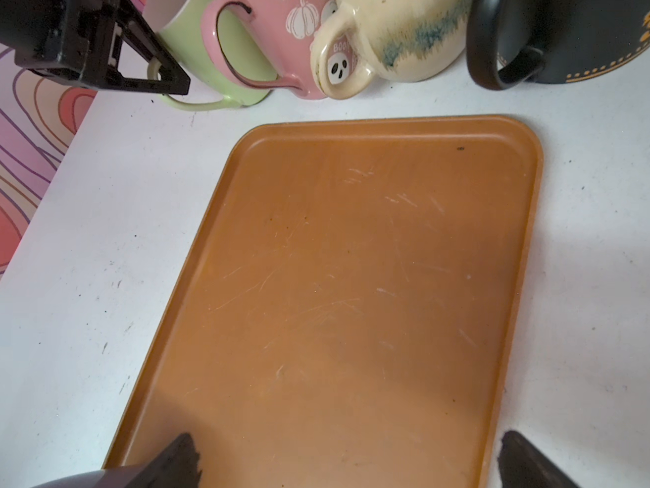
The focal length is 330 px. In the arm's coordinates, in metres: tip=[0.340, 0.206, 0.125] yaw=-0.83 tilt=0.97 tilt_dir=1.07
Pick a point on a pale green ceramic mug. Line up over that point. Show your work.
Pale green ceramic mug: at (189, 30)
Where the gripper would land: (423, 435)
Error right in the picture ≈ -0.129 m
Error up in the picture ≈ 0.265 m
Picture right, in the arm's axes = (cos(yaw), sin(yaw)) = (cos(-0.83), sin(-0.83)) = (0.675, -0.738)
Picture up, in the arm's axes = (-sin(yaw), cos(yaw)) = (0.738, 0.675)
Move = error right * picture right + error up * picture up = -0.129 * (0.675, -0.738) + 0.265 * (0.738, 0.675) = (0.108, 0.274) m
Goal = tip + move = (0.340, 0.206) + (0.108, 0.274) = (0.448, 0.480) m
Length of the move = sqrt(0.108^2 + 0.274^2) = 0.295 m
Already lined up (within 0.02 m)? 0.295 >= 0.02, so no
